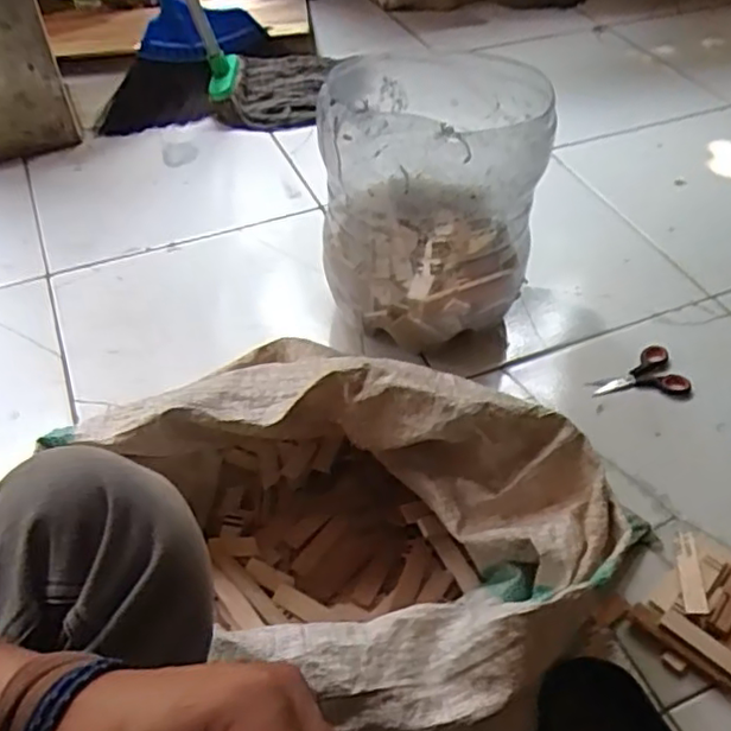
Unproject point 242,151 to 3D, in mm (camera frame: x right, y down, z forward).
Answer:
(-202, -352, 1192)

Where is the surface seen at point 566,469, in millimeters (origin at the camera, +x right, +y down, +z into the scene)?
(168, 87, 591)

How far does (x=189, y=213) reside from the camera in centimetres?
106.2

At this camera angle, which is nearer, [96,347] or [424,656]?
[424,656]

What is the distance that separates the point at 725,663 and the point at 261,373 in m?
0.471

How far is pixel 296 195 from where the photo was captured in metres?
1.099

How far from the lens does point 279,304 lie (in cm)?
91.0

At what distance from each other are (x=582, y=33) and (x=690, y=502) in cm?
106.7

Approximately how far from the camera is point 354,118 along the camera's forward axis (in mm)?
681

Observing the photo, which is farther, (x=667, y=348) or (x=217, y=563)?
(x=667, y=348)

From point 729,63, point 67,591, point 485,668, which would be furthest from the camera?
point 729,63

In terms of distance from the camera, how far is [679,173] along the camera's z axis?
3.687 ft

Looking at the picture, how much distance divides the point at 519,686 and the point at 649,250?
2.212ft

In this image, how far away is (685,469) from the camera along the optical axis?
2.450ft

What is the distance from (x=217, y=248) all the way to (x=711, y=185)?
2.479 feet

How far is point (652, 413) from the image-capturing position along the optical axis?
801mm

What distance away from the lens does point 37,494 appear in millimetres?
367

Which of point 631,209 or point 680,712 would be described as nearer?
point 680,712

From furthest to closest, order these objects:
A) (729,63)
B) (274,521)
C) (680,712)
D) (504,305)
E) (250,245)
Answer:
(729,63)
(250,245)
(504,305)
(274,521)
(680,712)

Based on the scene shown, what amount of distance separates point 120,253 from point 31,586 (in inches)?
28.52

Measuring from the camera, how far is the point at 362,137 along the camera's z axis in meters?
0.690

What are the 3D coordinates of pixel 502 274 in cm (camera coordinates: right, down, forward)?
(15.9, -10.5, 83.2)

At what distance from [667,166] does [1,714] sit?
45.47 inches
